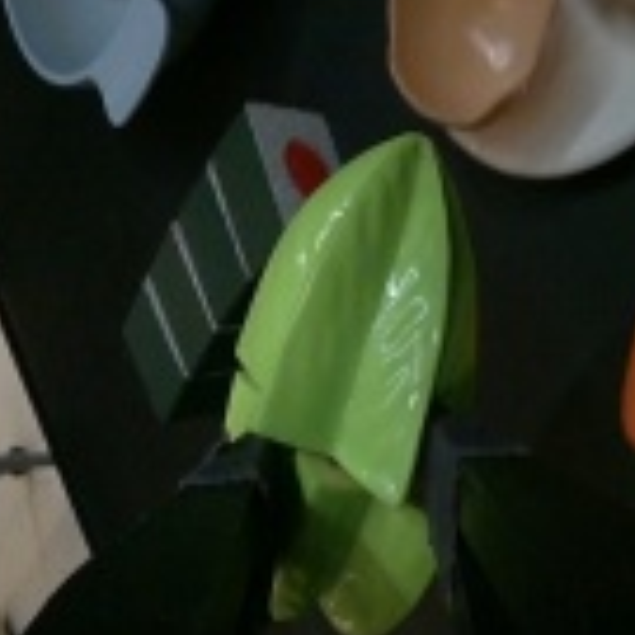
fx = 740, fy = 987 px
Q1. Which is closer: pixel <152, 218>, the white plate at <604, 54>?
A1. white plate at <604, 54>

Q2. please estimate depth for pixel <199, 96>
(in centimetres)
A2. 35

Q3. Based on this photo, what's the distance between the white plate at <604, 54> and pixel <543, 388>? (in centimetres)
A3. 8

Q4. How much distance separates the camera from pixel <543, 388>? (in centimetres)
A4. 23

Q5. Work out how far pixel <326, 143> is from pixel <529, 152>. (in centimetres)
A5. 9

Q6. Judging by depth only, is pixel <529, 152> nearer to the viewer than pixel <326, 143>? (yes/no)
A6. yes

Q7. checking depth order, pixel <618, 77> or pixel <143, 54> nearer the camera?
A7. pixel <618, 77>

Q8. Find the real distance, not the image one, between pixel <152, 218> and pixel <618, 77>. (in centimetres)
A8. 24

